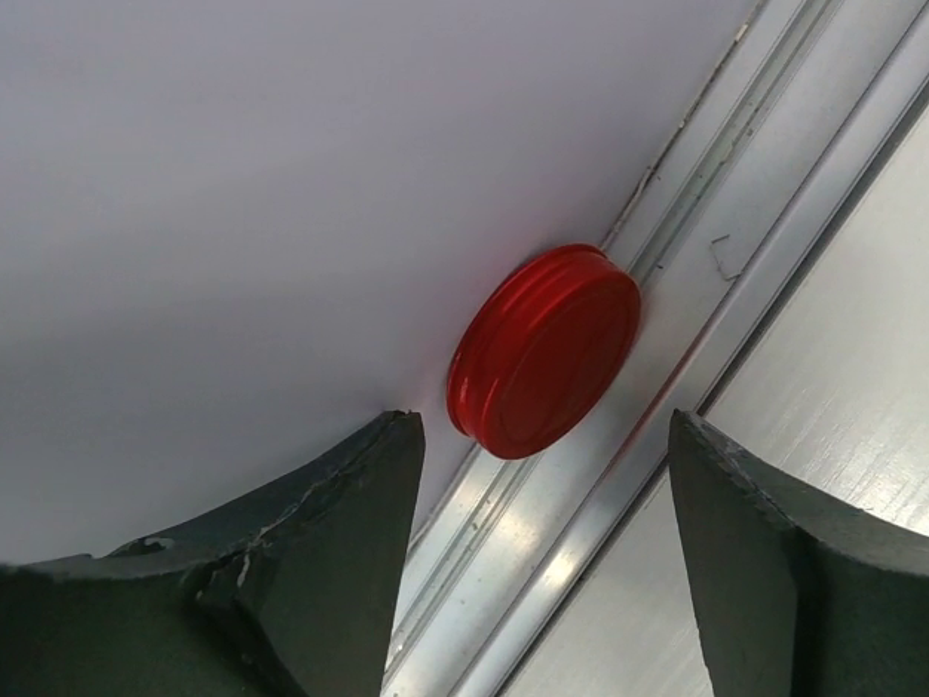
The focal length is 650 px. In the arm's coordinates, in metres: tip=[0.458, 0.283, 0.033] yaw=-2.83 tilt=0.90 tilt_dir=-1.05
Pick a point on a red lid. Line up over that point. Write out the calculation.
Red lid: at (551, 334)
Where the gripper would land: (560, 418)
Offset right in the picture ≈ 0.000 m
Offset up in the picture ≈ 0.021 m
Picture right, in the arm's axes = (cos(yaw), sin(yaw)) = (cos(-2.83), sin(-2.83)) = (-0.952, -0.307)
Picture up, in the arm's axes = (-sin(yaw), cos(yaw)) = (0.307, -0.952)
Move = offset right * picture right + offset up * picture up = 0.000 * (-0.952, -0.307) + 0.021 * (0.307, -0.952) = (0.006, -0.020) m
New position = tip + move = (0.458, 0.283) + (0.006, -0.020) = (0.464, 0.263) m
Length of the move = sqrt(0.006^2 + (-0.020)^2) = 0.021 m
Lined up before the move (within 0.02 m)? 0.021 >= 0.02, so no
